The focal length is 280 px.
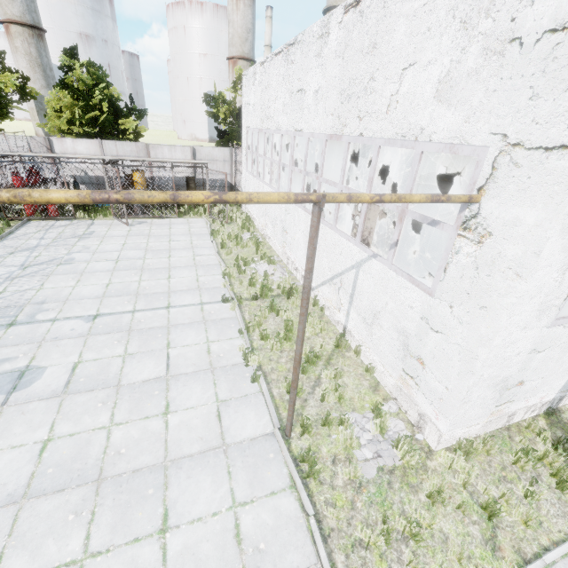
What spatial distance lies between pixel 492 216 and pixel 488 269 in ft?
2.46

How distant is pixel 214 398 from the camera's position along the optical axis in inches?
241

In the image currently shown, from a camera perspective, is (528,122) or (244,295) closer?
(528,122)

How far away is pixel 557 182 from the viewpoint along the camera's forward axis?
331 cm

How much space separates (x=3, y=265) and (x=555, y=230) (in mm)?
15440

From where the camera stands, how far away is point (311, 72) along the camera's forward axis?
8734 mm

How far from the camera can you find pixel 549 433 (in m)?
5.72

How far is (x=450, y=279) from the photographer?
477cm

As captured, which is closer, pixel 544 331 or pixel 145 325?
pixel 544 331

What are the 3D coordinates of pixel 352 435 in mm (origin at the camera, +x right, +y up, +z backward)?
(1318, -2899, -5441)

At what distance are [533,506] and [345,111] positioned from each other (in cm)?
866

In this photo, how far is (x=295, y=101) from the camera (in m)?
10.1

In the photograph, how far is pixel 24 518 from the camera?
4.09m

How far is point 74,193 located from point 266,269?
30.3 feet

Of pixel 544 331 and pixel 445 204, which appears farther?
pixel 445 204

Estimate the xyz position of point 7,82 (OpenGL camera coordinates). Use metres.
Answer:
(-19.38, 14.09, -19.91)

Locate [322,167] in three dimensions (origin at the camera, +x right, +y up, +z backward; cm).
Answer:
(119, 358, -872)

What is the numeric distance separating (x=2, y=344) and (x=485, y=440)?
11057mm

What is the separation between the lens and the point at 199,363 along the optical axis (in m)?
6.99

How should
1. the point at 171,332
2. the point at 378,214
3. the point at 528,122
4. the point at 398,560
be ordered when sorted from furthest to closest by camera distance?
the point at 171,332
the point at 378,214
the point at 398,560
the point at 528,122

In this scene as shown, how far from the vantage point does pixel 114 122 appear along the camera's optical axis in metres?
19.9

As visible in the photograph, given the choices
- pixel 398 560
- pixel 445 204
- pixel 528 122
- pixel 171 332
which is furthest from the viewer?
pixel 445 204

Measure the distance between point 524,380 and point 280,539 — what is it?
5.02 metres
